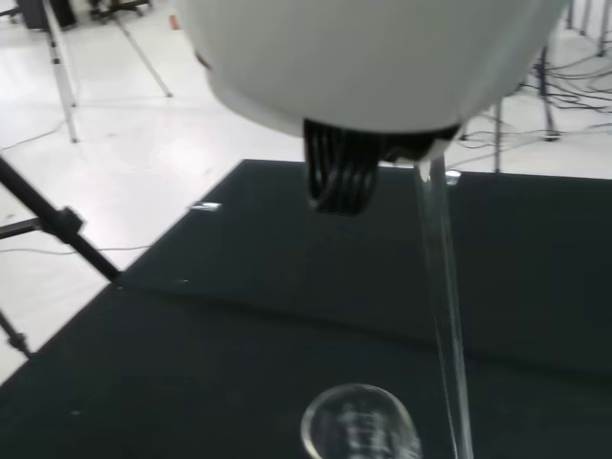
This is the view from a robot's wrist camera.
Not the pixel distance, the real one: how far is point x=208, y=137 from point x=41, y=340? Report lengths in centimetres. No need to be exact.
My estimate is 140 cm.

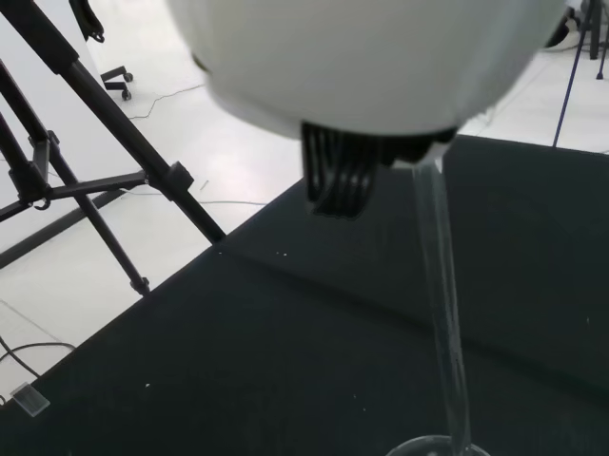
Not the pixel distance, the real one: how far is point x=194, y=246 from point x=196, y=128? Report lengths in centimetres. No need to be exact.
My estimate is 104 cm.

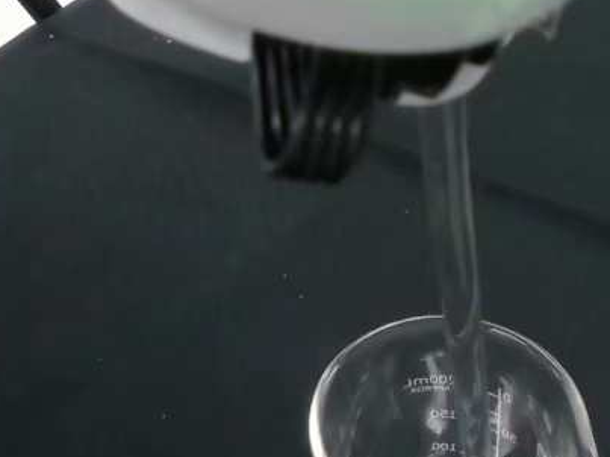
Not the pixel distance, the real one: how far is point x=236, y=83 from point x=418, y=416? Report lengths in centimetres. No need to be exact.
My estimate is 28 cm.

